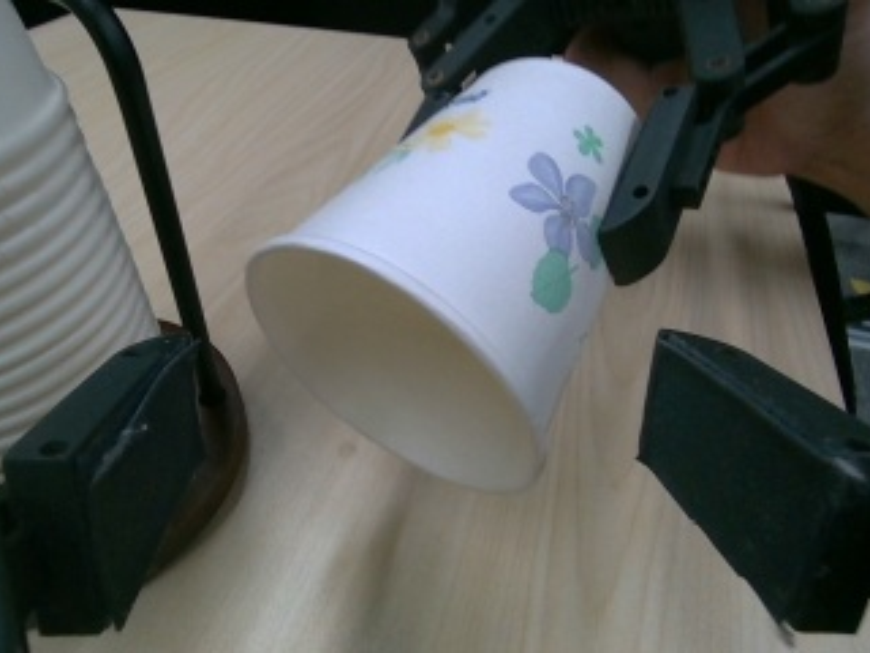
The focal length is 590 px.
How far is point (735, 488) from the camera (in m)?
0.07
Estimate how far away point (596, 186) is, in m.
0.12
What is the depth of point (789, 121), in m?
0.19
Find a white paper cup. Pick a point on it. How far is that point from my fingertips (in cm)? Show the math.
Where the fingertips would meet: at (414, 366), depth: about 11.4 cm
White paper cup: at (425, 292), depth: about 9.0 cm
Ahead = object depth - fingertip depth = 9.0 - 11.4 = -2.4 cm
Right of the fingertips: about 0.0 cm
Down from the fingertips: about -1.3 cm
Straight-line distance = sqrt(ahead^2 + right^2 + down^2) = sqrt((-2.4)^2 + 0.0^2 + (-1.3)^2) = 2.7 cm
